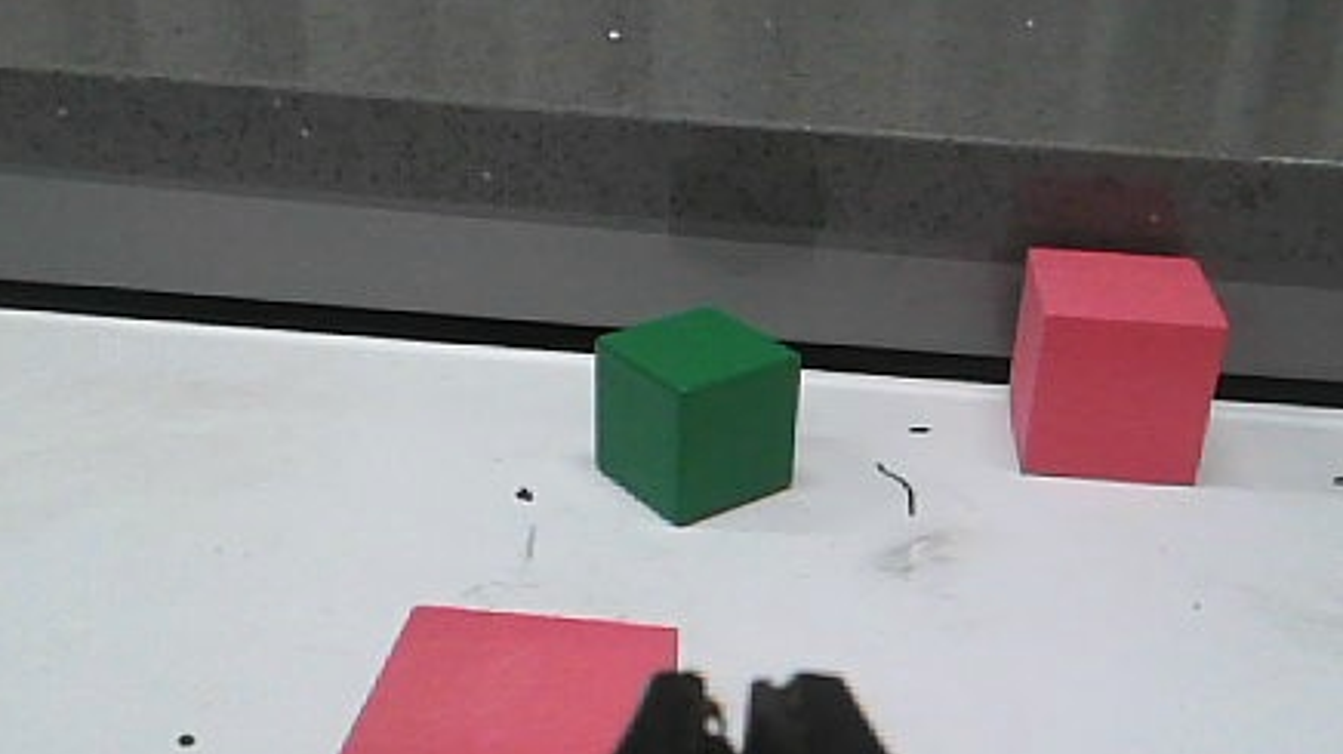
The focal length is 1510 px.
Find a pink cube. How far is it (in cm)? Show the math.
Location: (1119, 340)
Edges: (1109, 479), (1127, 252)
Span in pixels = sqrt((1127 - 1109)**2 + (479 - 252)**2) = 228 px
Physical span ~ 8.1 cm
Distance from the camera = focal length * physical span / span in pixels = 1510 * 8.1 / 228 = 53.6 cm
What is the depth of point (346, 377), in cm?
55.4
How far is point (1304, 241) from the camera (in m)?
0.54
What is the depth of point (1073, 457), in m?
0.51
